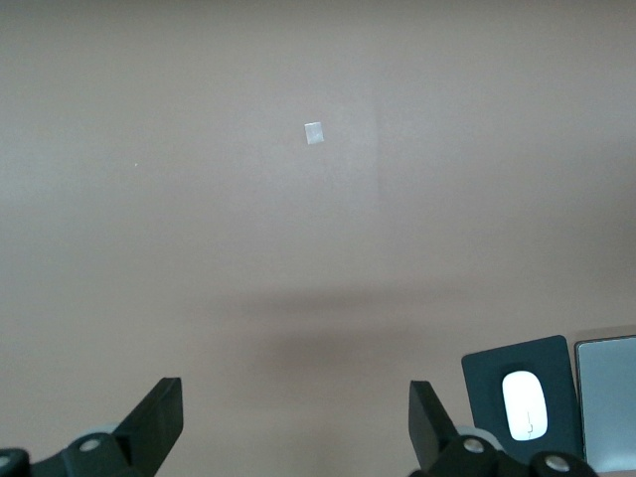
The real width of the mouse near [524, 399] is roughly 5.7cm.
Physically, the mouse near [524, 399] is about 11.1cm in length.
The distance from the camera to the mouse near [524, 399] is 58.2cm.
